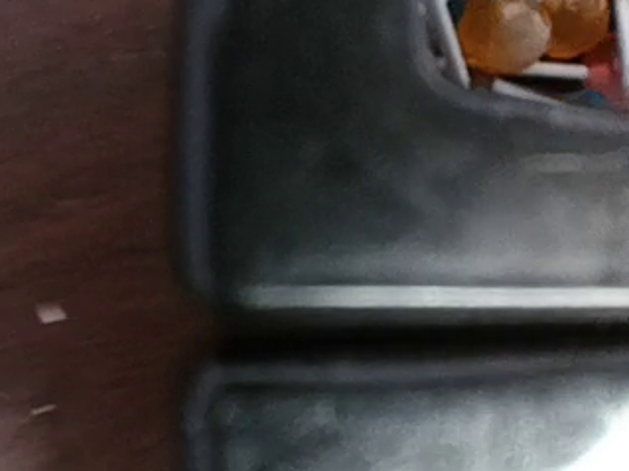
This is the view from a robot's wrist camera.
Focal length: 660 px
Find the real distance, not the image one, between pixel (77, 117) and pixel (68, 314). (in centimeters) A rough figure will do. Reply in plain English.
Somewhere around 4 centimetres.

I want to know how far pixel (26, 428) is from the camera. (in centimeters) A rough figure will do. Reply in plain English.
I'd say 13 centimetres.

Of the two, pixel (336, 54) and pixel (77, 117), which one is farther back? Reply in plain English.
Pixel (77, 117) is further.

At what distance from the camera does pixel (99, 245) appear, in centimeters? A rough figure will do. Reply in plain English.
14 centimetres.

Pixel (68, 314) is how far from the camera, in centimeters? A rough figure will do. Reply in plain English.
Somewhere near 14 centimetres.

is pixel (36, 52) further away than 30 centimetres from cam
nope

At what distance from the camera does pixel (54, 105) appear, in centimeters? A rough figure will do. Reply in plain English.
About 13 centimetres from the camera.

Not the pixel distance, the real one: how far is pixel (99, 245) from pixel (36, 52), in centimeters? A rough figure will do. Reply in plain English.
Approximately 4 centimetres.

